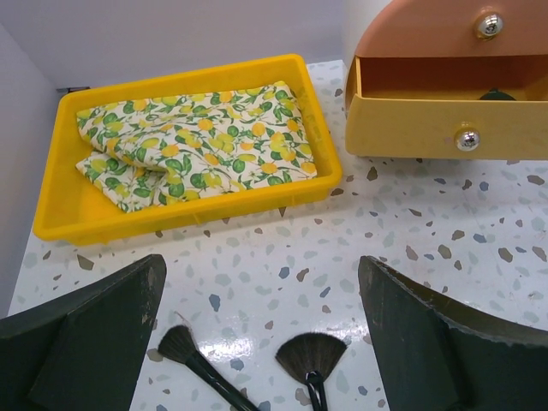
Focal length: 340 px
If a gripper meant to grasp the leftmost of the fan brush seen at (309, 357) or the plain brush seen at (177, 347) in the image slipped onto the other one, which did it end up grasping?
the fan brush

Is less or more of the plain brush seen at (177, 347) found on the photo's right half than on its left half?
less

